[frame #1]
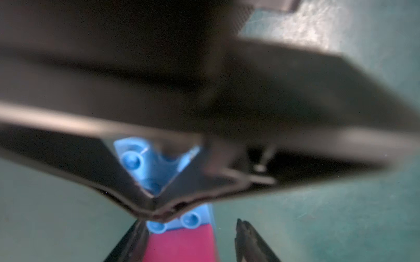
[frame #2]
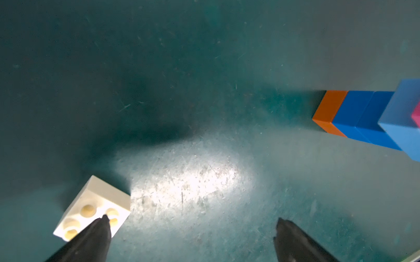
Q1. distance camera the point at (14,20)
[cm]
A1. 8.4 cm.

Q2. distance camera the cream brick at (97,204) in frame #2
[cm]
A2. 9.9 cm.

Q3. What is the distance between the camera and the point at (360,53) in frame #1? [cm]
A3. 13.3 cm.

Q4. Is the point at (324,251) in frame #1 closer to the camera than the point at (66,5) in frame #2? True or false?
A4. False.

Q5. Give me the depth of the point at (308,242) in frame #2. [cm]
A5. 7.6 cm.

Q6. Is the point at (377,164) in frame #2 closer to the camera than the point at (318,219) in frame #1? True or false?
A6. False.

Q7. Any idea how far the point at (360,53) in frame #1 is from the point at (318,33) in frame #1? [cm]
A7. 3.3 cm.

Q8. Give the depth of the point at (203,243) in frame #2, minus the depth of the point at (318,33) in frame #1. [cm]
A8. 3.3 cm.

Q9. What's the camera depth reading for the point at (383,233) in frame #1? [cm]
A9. 19.5 cm.

